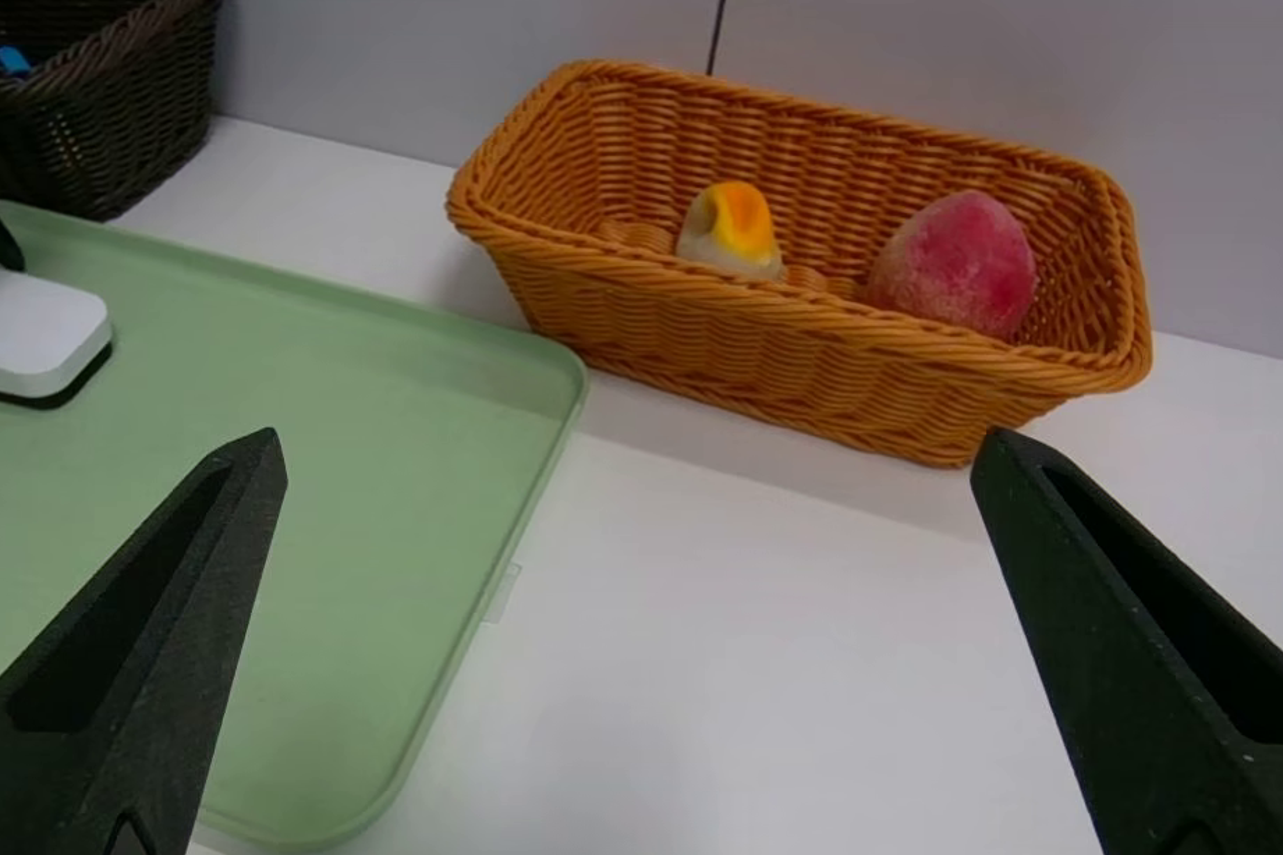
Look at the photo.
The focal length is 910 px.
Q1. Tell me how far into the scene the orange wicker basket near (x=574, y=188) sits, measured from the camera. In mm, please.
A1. I'd estimate 504 mm.

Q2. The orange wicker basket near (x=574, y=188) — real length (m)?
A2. Estimated 0.289 m.

